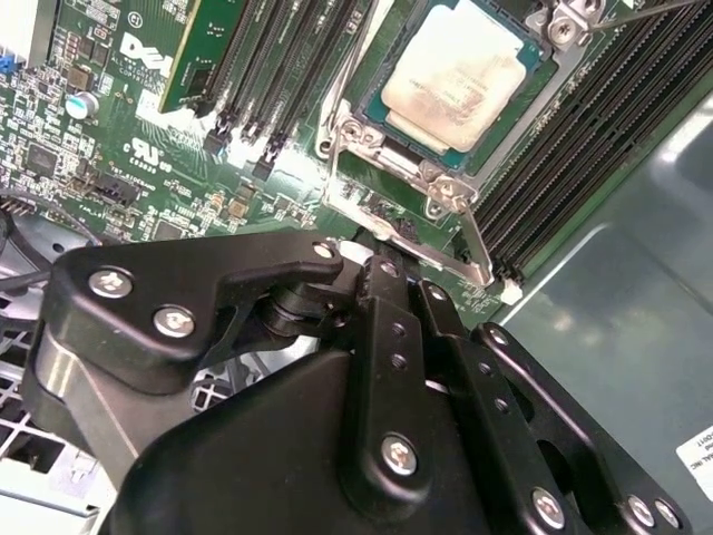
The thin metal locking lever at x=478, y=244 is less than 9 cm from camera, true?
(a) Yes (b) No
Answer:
b
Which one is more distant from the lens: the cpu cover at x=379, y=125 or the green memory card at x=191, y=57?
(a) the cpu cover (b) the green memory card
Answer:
a
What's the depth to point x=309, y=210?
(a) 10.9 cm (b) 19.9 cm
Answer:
b
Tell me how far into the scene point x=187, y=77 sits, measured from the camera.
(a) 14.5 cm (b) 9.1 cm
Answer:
a
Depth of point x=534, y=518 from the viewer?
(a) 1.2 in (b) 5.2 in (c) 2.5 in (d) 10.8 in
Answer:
c
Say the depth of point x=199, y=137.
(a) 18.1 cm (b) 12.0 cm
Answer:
a
